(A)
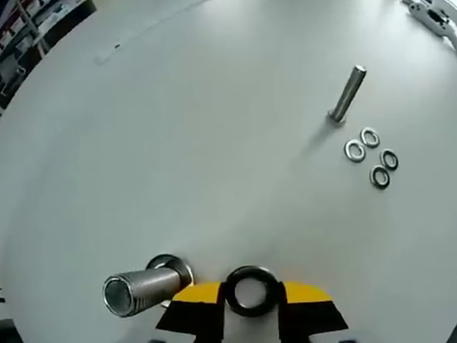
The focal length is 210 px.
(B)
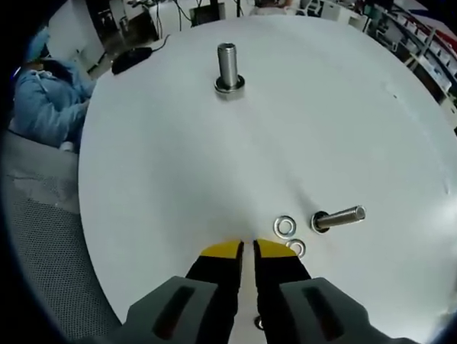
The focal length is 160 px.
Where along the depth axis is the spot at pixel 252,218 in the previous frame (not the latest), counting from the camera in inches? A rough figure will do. 5 inches
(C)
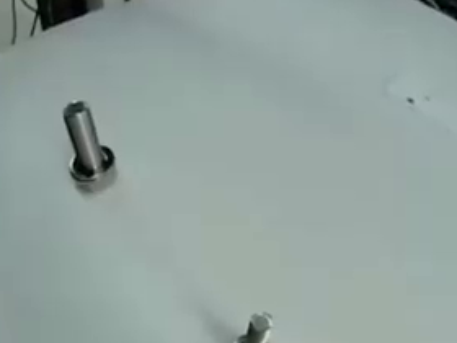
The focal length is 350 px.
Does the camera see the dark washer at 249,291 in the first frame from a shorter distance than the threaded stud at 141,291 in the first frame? No
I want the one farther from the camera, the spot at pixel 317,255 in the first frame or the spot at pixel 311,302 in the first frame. The spot at pixel 317,255 in the first frame
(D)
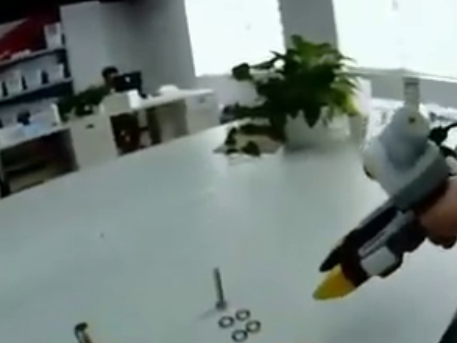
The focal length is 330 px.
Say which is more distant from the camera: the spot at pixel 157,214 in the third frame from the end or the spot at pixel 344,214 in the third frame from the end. The spot at pixel 157,214 in the third frame from the end
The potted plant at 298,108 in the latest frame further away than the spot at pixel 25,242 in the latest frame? Yes
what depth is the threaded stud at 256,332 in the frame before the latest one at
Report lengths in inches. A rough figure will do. 5 inches
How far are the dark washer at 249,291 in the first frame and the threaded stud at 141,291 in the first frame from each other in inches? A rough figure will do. 3 inches
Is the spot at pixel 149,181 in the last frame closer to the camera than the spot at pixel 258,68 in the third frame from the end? No
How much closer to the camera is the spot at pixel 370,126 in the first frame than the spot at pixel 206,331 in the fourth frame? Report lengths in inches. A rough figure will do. 8 inches
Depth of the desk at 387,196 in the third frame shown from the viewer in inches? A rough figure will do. 10 inches
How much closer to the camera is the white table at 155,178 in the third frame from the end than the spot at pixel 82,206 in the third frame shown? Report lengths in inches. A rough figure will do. 3 inches
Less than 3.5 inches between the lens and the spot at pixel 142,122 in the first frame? No
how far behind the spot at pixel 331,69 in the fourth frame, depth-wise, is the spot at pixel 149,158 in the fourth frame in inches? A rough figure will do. 7 inches
